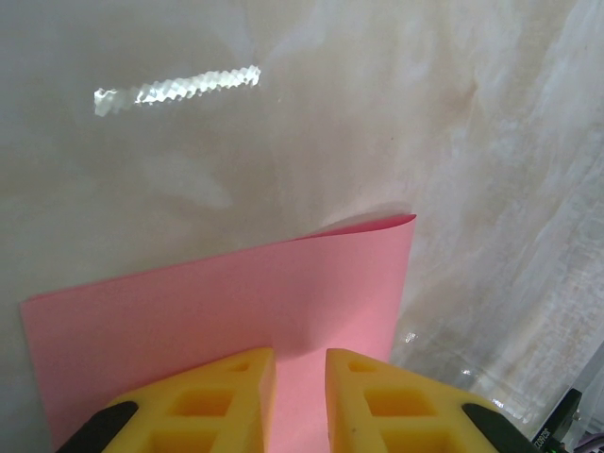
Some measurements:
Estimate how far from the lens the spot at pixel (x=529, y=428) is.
34.7 cm
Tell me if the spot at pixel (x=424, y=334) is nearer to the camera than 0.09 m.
No
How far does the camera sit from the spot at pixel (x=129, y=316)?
6.5 cm
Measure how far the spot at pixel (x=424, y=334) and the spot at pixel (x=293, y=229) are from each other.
8.7 cm
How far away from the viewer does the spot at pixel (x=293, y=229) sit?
8.4 cm
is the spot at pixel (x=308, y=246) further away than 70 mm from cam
Yes
